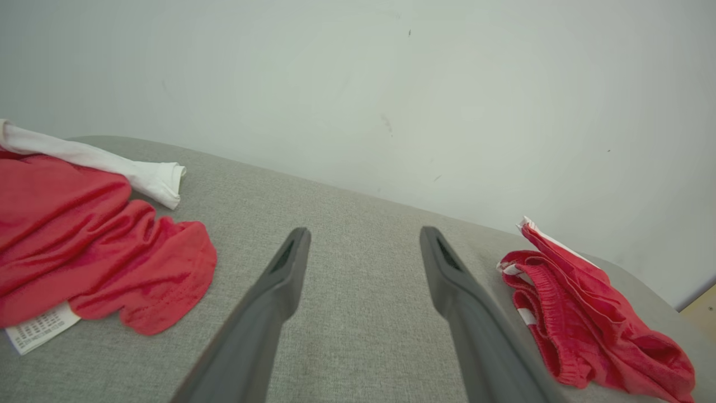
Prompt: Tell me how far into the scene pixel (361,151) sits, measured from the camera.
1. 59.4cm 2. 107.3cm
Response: 1. 59.4cm

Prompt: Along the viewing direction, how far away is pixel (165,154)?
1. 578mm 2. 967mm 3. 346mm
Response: 3. 346mm

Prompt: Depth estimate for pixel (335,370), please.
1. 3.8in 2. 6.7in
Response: 2. 6.7in

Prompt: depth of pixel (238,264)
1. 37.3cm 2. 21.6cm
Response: 2. 21.6cm

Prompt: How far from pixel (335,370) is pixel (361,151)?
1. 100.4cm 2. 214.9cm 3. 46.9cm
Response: 3. 46.9cm

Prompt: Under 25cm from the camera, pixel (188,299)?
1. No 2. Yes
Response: 2. Yes

